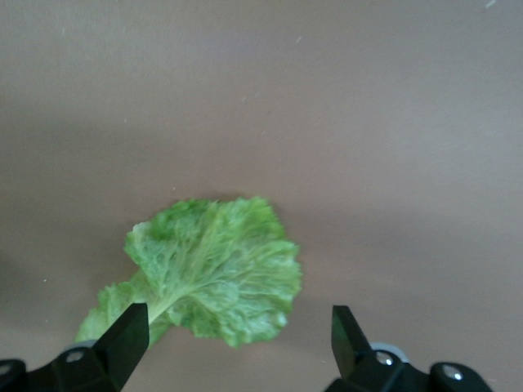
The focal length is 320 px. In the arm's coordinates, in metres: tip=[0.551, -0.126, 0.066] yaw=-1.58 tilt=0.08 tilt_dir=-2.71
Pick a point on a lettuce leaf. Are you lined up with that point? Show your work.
Lettuce leaf: pixel (218, 273)
Where the gripper would land: (244, 270)
Error right in the picture ≈ -0.018 m
Error up in the picture ≈ -0.001 m
Picture right, in the arm's axes = (cos(yaw), sin(yaw)) = (cos(-1.58), sin(-1.58)) = (-0.009, -1.000)
Picture up, in the arm's axes = (-sin(yaw), cos(yaw)) = (1.000, -0.009)
Move = error right · picture right + error up · picture up = -0.018 · (-0.009, -1.000) + (-0.001) · (1.000, -0.009) = (-0.001, 0.018) m
Target = tip + move = (0.551, -0.126) + (-0.001, 0.018) = (0.550, -0.108) m
Distance to move = √((-0.001)² + 0.018²) = 0.018 m
Lined up (within 0.02 m)? 0.018 < 0.02, so yes
